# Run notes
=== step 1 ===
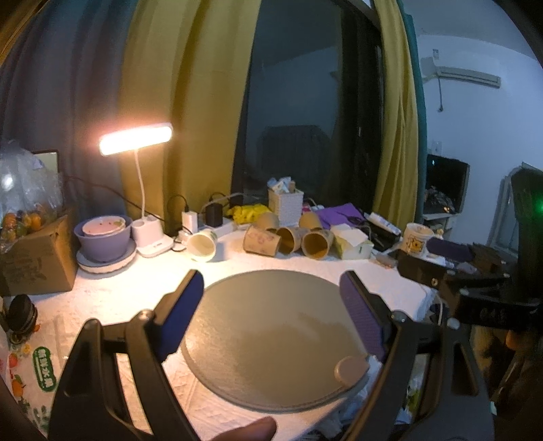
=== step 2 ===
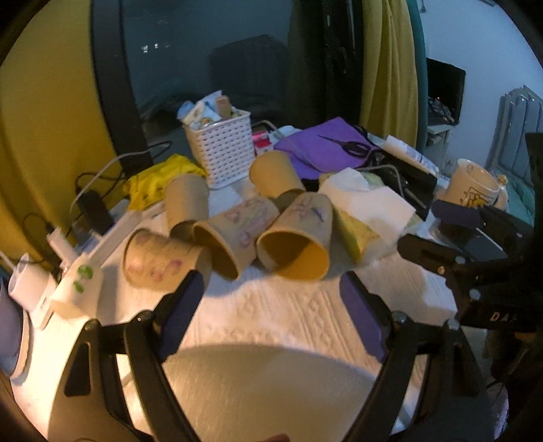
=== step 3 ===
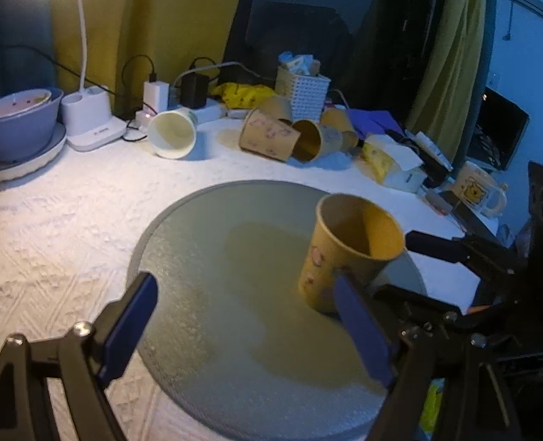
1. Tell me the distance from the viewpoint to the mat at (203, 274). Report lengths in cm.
~22.1 cm
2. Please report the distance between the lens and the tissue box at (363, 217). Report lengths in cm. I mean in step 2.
~19.9 cm
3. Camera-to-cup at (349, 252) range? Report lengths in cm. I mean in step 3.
~16.0 cm
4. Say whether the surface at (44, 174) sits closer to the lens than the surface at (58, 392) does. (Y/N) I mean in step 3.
N
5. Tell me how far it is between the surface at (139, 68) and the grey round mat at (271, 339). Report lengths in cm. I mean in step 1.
~62.3 cm
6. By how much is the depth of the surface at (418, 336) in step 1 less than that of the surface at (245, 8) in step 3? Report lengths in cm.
38.8 cm
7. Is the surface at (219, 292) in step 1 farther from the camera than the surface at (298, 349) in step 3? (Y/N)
Y
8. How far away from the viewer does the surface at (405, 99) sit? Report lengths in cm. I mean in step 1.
~92.6 cm
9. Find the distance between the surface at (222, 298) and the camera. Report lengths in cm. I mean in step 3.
~20.7 cm
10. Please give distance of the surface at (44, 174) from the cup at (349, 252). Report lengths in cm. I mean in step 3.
~37.2 cm
